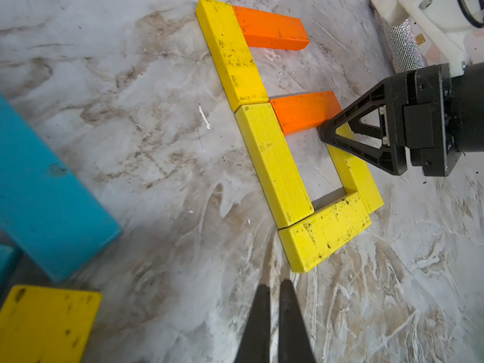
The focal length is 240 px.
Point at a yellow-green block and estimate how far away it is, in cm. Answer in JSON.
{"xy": [281, 181], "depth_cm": 17.2}
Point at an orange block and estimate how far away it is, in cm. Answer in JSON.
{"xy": [269, 29], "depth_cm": 22.3}
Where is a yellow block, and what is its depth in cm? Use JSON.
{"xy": [231, 54], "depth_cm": 18.6}
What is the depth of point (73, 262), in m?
0.098
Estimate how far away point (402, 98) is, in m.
0.156
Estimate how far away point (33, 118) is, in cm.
11.8
